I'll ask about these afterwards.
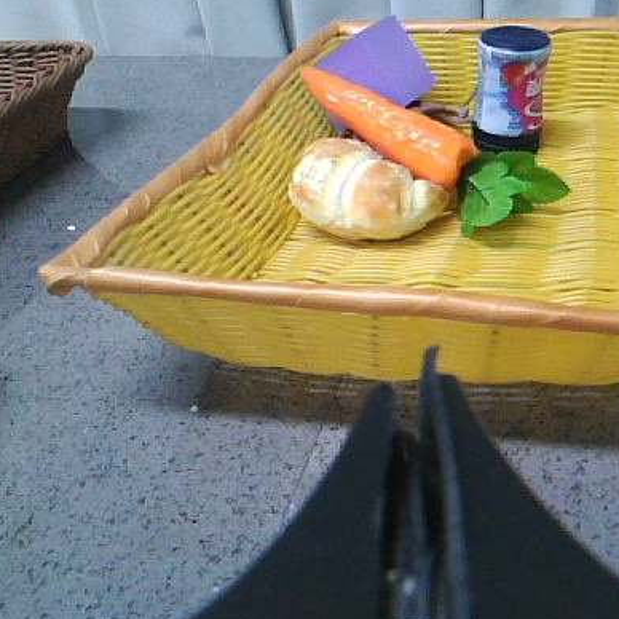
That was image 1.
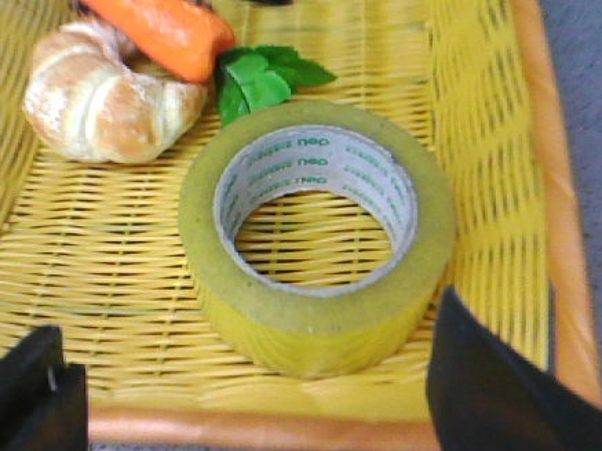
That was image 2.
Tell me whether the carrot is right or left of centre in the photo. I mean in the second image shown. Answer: left
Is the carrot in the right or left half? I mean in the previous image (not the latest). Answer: right
